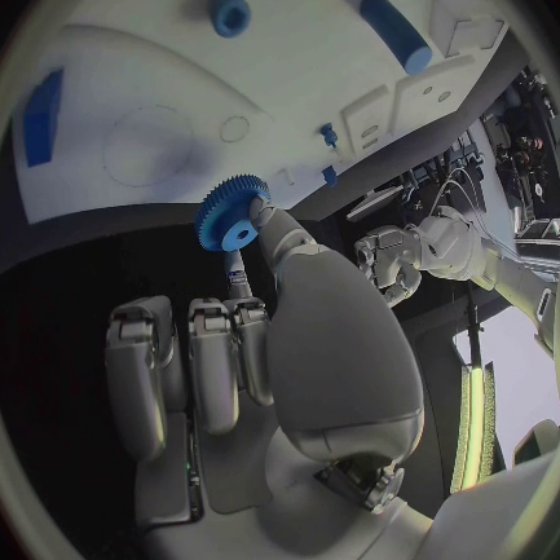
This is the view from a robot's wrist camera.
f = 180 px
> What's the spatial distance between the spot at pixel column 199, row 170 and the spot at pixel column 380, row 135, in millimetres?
235 millimetres
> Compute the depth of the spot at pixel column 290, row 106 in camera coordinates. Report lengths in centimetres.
11.2 centimetres
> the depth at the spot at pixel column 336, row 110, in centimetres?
13.2 centimetres
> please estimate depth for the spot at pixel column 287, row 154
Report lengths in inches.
6.9 inches
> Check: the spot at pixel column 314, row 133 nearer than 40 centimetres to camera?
yes
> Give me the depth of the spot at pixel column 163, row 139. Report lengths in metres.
0.084 metres
